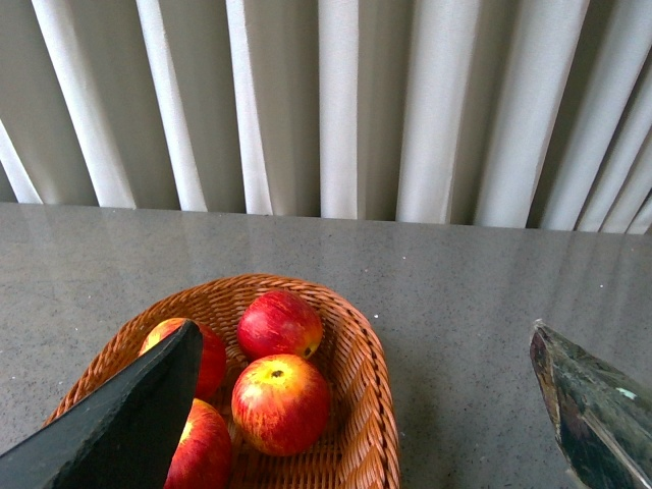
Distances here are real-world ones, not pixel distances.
Point (441, 17) and point (494, 188) are 27.3 cm apart.
From the camera's viewpoint, the closer of point (138, 329) and point (617, 223) is point (138, 329).
Point (61, 19) sits deeper in the scene than point (286, 463), by 23.7 cm.
A string stretched from point (438, 35) to point (138, 329) would measure 50.3 cm.
In terms of distance to the camera, between point (441, 17) and point (494, 188) the larger belongs to point (494, 188).
